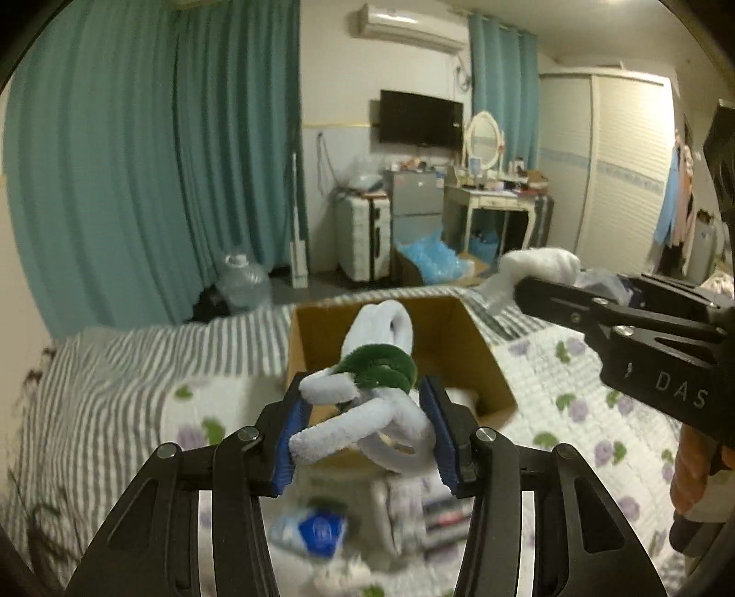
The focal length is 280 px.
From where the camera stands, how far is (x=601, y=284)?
0.114 metres

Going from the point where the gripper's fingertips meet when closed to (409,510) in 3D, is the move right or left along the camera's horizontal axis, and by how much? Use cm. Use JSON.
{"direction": "right", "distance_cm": 4.0}

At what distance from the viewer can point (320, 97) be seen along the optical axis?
1.590 meters

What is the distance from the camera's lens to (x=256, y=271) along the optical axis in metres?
1.498

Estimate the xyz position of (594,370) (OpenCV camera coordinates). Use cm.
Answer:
(40.1, 10.7, 36.6)

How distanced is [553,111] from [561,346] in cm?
281.3

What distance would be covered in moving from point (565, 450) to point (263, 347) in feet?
1.467

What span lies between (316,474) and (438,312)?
258 millimetres

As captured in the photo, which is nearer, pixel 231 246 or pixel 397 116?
pixel 397 116

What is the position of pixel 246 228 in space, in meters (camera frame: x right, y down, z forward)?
(-0.895, -0.606, 1.957)

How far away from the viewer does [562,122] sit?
1740 mm

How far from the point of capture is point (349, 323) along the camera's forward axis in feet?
1.200

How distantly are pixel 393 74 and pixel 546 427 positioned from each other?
7.591 ft

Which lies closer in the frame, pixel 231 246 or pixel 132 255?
pixel 132 255

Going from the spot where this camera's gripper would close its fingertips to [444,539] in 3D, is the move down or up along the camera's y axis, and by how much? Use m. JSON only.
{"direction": "down", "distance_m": 0.189}

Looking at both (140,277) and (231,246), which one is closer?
(140,277)

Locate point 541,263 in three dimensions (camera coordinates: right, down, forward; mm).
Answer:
(87, -23, 119)

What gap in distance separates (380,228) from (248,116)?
1252 millimetres

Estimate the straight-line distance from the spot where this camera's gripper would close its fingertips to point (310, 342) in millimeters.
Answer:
250

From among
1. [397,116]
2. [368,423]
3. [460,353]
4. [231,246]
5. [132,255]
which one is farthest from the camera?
[231,246]

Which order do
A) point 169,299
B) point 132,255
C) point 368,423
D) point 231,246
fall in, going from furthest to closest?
point 231,246
point 169,299
point 132,255
point 368,423

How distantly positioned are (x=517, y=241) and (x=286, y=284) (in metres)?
2.069

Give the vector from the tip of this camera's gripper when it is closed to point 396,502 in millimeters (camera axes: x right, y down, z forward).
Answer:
(28, 140, 81)

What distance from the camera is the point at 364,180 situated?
1.682m

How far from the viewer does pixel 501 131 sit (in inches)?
76.62

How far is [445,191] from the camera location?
6.935 ft

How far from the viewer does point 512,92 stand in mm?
1764
